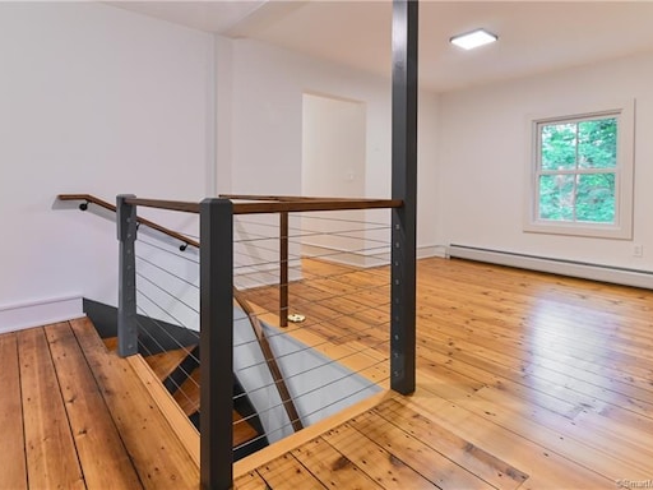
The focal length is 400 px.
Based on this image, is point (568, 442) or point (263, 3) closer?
point (568, 442)

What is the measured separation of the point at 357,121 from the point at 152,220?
2.76 metres

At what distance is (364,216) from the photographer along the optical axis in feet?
15.9

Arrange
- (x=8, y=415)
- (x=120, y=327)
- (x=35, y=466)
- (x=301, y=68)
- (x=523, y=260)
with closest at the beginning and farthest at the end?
(x=35, y=466), (x=8, y=415), (x=120, y=327), (x=301, y=68), (x=523, y=260)

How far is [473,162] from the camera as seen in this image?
5.31 metres

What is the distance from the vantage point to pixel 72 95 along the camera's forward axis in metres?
2.66

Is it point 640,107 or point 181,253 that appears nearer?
point 181,253

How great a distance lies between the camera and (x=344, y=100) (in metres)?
4.50

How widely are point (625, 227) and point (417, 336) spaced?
2.95 metres

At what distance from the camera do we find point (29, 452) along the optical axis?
4.47 feet

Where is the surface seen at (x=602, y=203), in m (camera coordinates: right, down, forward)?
(2.89, -0.44, 4.34)

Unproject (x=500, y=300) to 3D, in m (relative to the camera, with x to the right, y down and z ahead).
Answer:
(1.47, 0.47, 3.46)

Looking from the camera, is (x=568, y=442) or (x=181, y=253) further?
(x=181, y=253)

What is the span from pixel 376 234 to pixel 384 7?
101 inches

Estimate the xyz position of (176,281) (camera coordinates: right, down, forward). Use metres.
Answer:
(-1.26, 0.31, 3.33)

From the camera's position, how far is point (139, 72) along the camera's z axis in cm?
294

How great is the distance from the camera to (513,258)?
4.89 metres

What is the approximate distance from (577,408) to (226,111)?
3.12 m

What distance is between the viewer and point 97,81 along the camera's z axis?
2.76 metres

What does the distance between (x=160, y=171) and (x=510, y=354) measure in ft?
8.99

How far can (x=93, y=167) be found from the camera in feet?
9.13

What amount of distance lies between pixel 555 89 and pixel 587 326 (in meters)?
2.91

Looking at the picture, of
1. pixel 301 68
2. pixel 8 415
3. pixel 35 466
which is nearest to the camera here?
pixel 35 466
